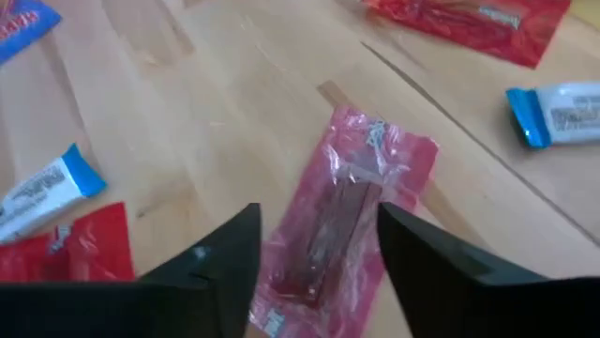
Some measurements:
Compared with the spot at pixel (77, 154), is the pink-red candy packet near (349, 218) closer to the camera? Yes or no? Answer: Yes.
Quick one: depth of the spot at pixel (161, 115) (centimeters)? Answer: It's about 18.7 centimeters away.
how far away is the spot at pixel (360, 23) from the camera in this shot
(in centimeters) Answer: About 19.9 centimeters.
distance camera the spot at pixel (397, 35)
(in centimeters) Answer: It's 19.0 centimeters away.
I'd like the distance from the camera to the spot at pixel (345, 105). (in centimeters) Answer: I'd estimate 17.1 centimeters.
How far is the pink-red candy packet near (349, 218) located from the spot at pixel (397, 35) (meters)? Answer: I'd say 0.122 meters.
